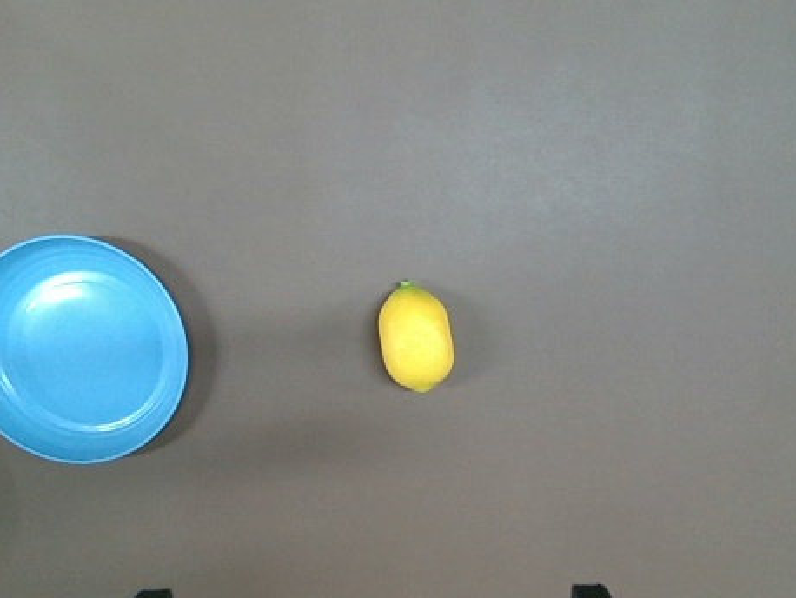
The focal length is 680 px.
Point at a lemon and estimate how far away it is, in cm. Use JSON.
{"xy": [416, 336], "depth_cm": 53.7}
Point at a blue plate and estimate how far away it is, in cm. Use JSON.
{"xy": [70, 348], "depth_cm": 59.1}
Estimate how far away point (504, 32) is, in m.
0.55
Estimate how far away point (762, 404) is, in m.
0.60
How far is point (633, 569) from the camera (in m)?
0.63
